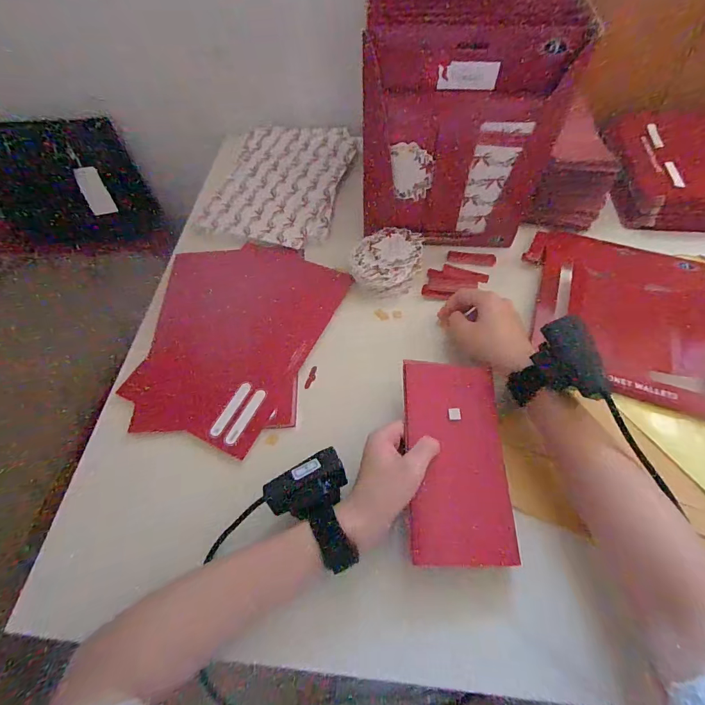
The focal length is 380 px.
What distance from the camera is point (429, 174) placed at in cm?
43.7

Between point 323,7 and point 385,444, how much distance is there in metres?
0.665

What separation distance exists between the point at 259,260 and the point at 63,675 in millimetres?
424

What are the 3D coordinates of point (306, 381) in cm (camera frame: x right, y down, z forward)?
(-5.2, 3.3, 43.0)

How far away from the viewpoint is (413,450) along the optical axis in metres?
0.344

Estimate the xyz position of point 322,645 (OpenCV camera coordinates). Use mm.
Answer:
(-25, 239, 311)

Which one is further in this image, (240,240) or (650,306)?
(240,240)

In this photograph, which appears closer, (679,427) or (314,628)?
(314,628)

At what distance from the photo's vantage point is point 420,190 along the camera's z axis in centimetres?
45.6

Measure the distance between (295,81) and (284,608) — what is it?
0.755 meters

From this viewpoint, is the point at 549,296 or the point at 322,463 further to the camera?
the point at 549,296

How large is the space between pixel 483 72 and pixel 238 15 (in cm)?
43.9

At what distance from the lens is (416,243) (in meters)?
0.484

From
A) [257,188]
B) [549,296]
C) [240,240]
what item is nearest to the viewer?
[549,296]

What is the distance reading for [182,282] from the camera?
489mm

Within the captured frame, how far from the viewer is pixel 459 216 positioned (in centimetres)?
48.5

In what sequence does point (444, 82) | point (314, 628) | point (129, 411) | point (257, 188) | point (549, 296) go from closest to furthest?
point (314, 628)
point (444, 82)
point (129, 411)
point (549, 296)
point (257, 188)

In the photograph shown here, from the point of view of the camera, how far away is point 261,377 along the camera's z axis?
1.416 feet

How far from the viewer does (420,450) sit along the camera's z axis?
0.344 m

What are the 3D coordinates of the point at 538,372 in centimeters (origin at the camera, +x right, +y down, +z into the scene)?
(17.0, 1.8, 34.8)

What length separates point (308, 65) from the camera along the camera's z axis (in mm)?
639

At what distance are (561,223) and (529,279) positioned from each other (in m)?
0.109

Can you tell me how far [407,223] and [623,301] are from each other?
27.3cm
